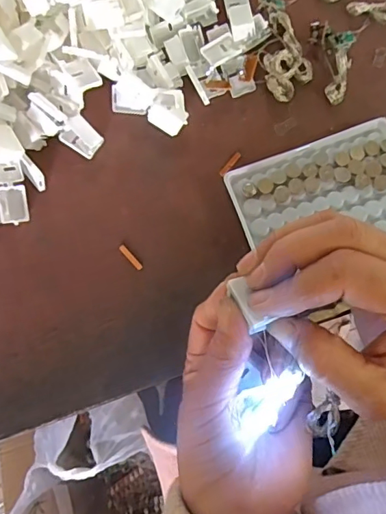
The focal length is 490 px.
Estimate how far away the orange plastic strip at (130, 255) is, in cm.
35.0
